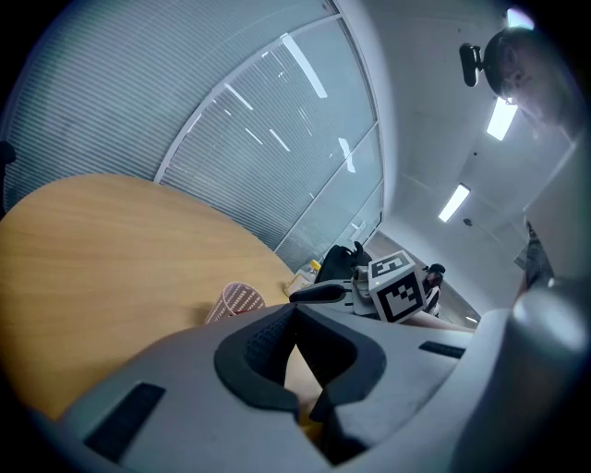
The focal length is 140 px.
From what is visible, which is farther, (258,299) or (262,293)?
(262,293)

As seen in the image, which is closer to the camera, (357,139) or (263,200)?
(263,200)

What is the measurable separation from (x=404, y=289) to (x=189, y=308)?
359 mm

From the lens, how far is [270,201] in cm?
101.9

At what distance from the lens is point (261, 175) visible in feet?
2.805

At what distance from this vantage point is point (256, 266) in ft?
1.794

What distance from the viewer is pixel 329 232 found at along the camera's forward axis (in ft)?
6.129

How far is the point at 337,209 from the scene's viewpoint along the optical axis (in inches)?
64.40

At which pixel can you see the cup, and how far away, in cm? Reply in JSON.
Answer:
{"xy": [235, 299], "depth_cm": 26.0}

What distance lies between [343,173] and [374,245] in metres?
3.349

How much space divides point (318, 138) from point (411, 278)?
1103 millimetres

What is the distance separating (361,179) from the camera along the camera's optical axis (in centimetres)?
157.2

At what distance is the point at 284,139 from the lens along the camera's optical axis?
2.572 feet

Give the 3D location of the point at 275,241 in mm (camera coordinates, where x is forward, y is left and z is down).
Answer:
(1331, 188, 36)

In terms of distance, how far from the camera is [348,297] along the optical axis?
0.628 feet

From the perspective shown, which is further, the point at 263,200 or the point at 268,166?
the point at 263,200

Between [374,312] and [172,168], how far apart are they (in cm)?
91.1

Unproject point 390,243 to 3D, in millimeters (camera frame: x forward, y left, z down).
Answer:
(3554, -2723, 160)
